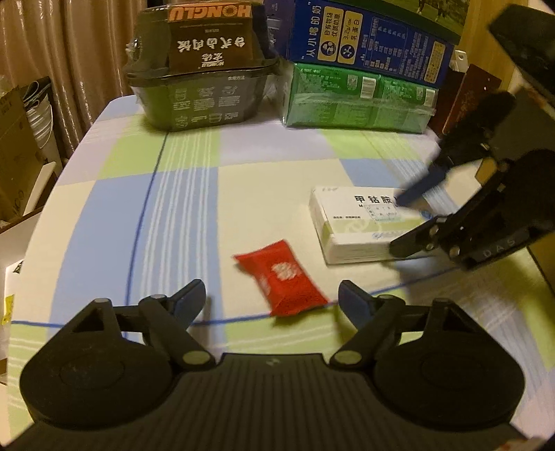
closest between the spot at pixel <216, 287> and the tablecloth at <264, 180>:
The spot at pixel <216, 287>
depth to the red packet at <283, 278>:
16.2 cm
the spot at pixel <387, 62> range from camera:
29.5 cm
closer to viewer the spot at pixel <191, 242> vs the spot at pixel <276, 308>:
The spot at pixel <276, 308>
